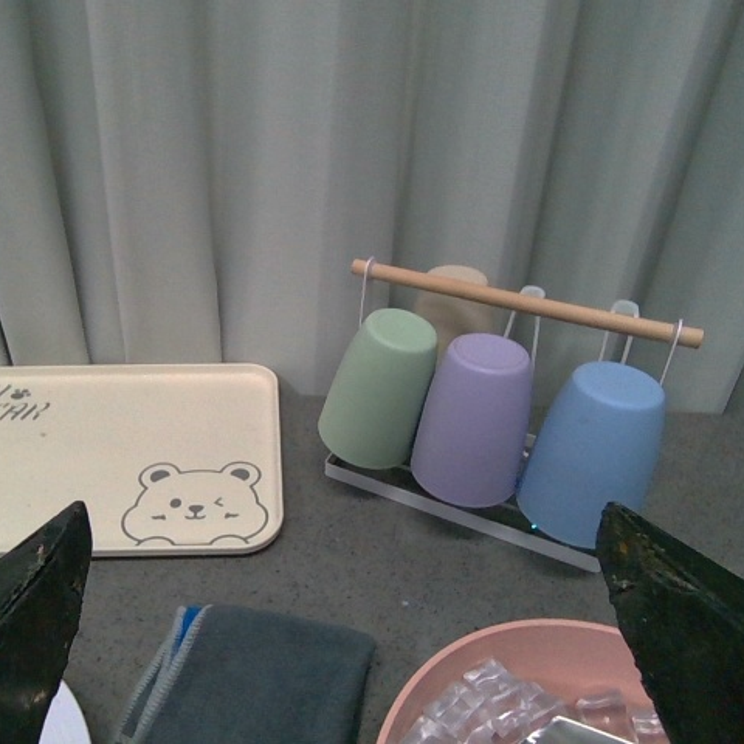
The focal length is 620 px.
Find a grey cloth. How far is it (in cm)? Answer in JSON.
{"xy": [258, 668], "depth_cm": 36.3}
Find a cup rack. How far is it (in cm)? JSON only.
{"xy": [526, 298], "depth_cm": 48.6}
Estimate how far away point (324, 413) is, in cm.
48.1
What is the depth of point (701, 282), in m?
0.593
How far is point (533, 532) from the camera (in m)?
0.460
